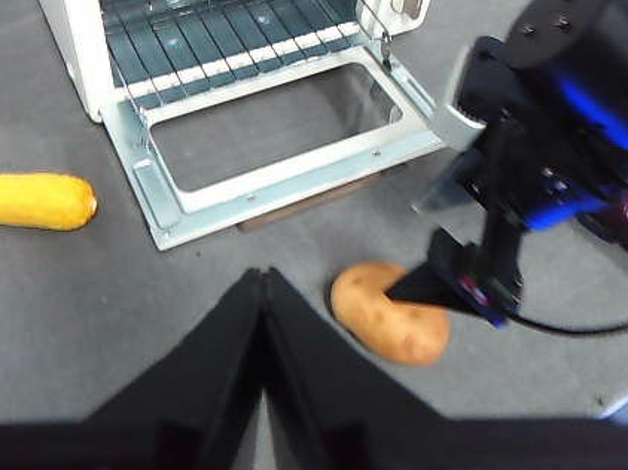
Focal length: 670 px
[request] The potato at (x=387, y=311), left or right of the fingertips, and how much?
[reply] 3.7 inches to the right
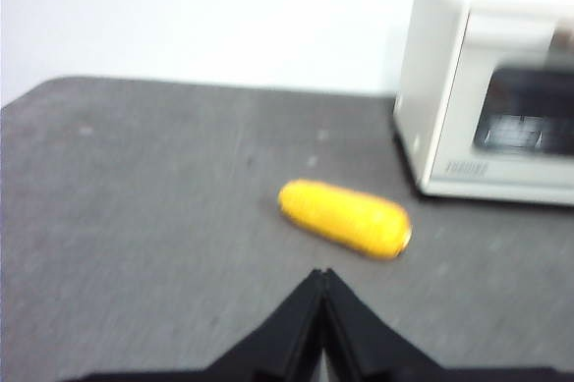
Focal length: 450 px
[request] The yellow vegetable at (x=345, y=218), left or right of the fingertips, and how much?
[reply] 0.8 inches to the right
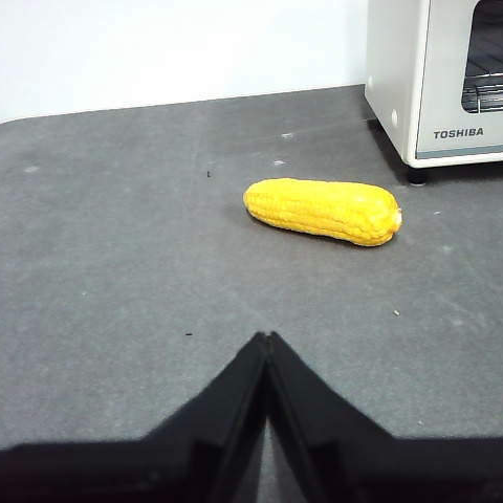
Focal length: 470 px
[request] The yellow corn cob at (x=323, y=209), left or right of the fingertips, and how much?
[reply] 1.7 inches to the right
